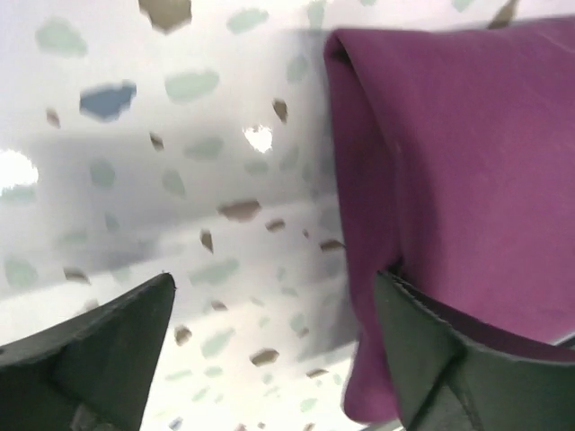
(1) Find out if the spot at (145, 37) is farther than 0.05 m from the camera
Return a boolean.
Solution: true
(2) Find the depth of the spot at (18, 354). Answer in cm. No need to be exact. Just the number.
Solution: 7
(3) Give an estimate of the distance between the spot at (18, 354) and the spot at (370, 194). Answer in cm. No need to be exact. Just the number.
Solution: 14
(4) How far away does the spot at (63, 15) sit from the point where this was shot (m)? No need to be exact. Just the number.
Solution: 0.11
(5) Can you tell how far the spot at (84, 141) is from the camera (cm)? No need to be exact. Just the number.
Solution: 13
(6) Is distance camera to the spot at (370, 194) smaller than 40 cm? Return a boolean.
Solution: true
